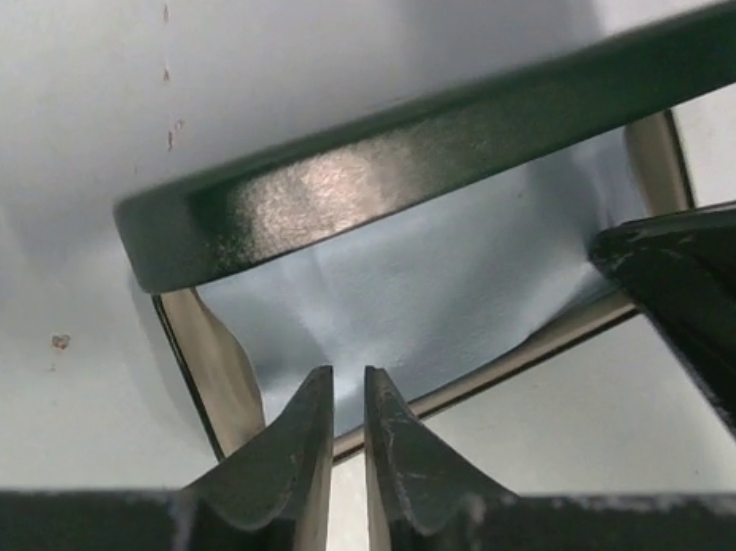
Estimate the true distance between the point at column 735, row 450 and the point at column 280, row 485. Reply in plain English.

I get 21.4 cm.

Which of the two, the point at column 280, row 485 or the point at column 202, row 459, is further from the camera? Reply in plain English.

the point at column 202, row 459

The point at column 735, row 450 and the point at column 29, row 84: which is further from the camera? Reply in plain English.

The point at column 735, row 450, I'd say.

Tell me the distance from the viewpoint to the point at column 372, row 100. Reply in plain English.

Maybe 17.4 cm.

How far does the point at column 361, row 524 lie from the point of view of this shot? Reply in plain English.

The depth is 17.9 cm.

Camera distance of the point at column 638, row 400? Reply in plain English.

It's 21.2 cm away.

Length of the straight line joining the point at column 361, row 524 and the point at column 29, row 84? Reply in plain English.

Close to 14.5 cm.

